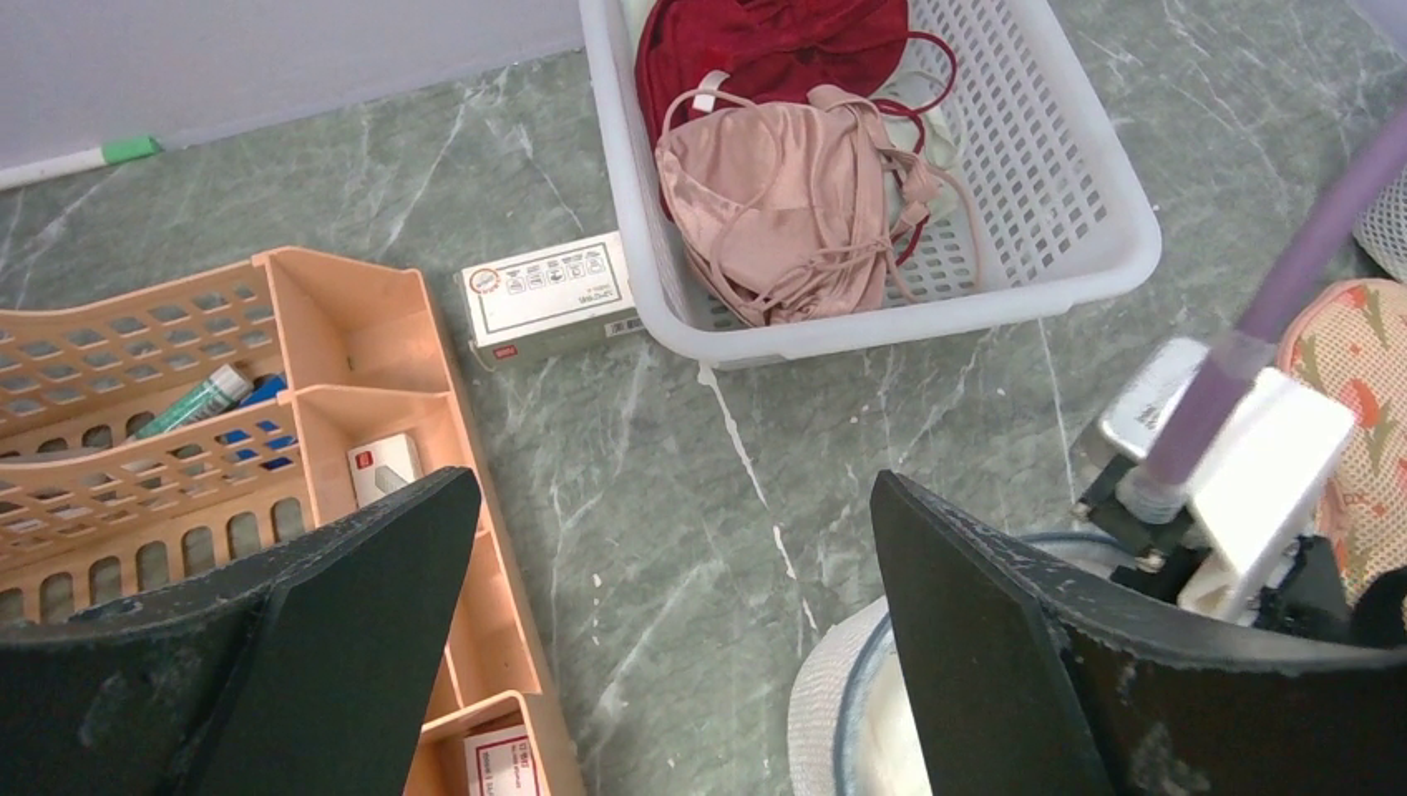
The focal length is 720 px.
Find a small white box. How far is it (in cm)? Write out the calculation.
Position in the image: (389, 456)
Endpoints: (352, 479), (417, 458)
Apparent size = √((417 − 352)² + (479 − 458)²) = 68 px
Real size ≈ 3.3 cm
Distance = focal length × real size ÷ apparent size = 720 × 3.3 ÷ 68 = 34.9 cm
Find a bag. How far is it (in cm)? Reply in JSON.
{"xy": [774, 166], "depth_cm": 42.4}
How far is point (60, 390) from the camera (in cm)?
38.2
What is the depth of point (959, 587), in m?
0.099
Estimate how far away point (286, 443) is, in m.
0.364
